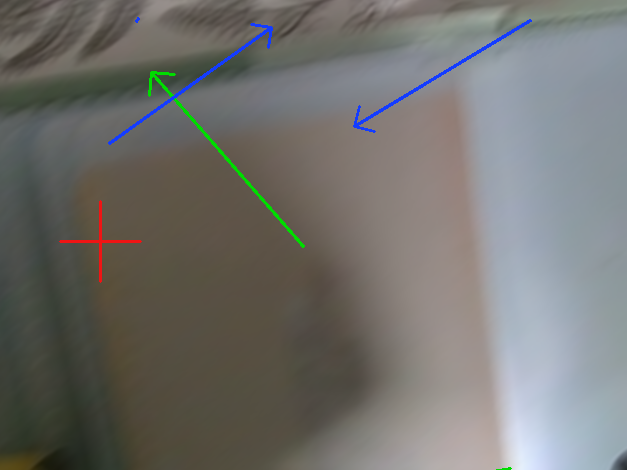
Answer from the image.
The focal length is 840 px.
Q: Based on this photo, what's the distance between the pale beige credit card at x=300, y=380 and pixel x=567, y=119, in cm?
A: approx. 6 centimeters
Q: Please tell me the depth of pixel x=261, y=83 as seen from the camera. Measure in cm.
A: approx. 10 centimeters
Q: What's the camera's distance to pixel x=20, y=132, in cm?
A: approx. 9 centimeters
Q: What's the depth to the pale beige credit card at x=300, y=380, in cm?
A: approx. 11 centimeters
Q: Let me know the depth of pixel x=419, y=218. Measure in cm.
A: approx. 12 centimeters
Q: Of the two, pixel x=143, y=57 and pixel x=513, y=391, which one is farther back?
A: pixel x=513, y=391
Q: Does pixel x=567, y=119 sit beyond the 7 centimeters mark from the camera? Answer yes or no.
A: yes
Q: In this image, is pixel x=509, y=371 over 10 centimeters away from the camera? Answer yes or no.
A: yes
